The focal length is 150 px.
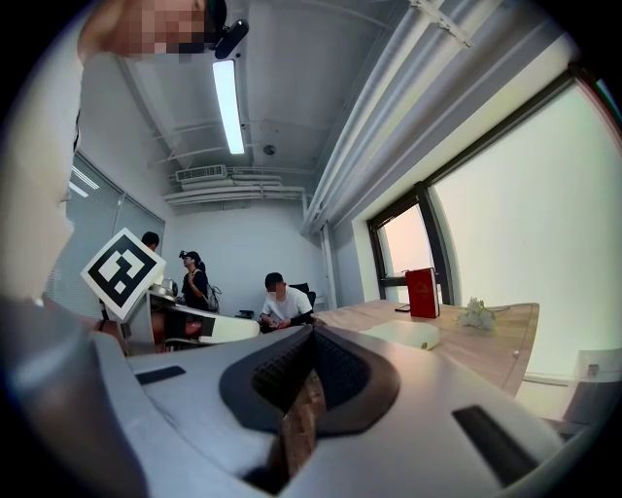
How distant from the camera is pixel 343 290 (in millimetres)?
2413

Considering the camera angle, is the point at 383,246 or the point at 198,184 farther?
the point at 198,184

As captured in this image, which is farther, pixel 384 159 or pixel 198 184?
pixel 198 184

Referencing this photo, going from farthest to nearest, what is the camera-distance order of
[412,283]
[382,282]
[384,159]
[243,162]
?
[243,162] > [382,282] > [384,159] > [412,283]

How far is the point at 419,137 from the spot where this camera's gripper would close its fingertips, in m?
1.457

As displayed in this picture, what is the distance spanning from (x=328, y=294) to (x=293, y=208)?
185.2 cm

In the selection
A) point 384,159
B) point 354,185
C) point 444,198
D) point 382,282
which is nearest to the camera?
point 444,198

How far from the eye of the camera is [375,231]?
195.9cm

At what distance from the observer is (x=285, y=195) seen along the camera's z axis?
8.956 ft

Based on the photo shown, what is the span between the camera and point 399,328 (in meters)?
0.494

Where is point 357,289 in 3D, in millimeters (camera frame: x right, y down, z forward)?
(617, 554, 1953)

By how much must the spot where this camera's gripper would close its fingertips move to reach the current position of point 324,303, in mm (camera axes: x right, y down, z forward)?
(220, 962, 2528)

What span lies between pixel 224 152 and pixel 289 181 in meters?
1.415

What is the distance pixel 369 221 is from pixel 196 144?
3.213m

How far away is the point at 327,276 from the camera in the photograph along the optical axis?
2.504 meters

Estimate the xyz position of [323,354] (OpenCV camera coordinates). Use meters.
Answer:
(0.008, 0.076, 0.093)

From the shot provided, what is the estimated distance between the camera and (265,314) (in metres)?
1.469

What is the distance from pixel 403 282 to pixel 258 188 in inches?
106.46

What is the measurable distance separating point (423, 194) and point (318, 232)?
207.3 cm

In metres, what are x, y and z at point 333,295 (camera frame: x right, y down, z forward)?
(0.355, 0.767, 2.388)

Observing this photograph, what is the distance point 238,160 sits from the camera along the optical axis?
2.513 m

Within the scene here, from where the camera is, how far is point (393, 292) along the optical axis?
1.707 meters

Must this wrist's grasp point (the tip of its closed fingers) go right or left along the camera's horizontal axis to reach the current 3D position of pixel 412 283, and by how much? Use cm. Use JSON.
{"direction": "right", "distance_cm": 59.4}

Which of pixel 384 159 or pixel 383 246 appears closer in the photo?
pixel 384 159

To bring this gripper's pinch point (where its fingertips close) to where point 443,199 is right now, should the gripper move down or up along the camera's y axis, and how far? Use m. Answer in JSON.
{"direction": "up", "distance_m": 0.495}

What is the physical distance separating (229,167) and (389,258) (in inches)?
124.29

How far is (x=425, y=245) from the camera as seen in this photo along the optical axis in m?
1.256
